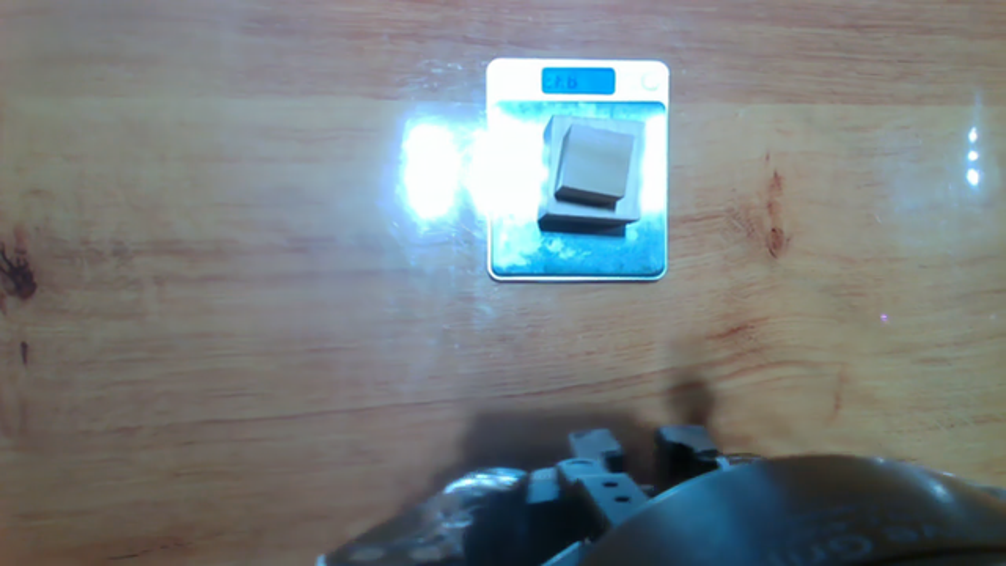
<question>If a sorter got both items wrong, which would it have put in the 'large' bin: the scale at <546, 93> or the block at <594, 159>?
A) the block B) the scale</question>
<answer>A) the block</answer>
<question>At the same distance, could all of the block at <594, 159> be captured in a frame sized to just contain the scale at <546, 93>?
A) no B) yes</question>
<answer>B) yes</answer>
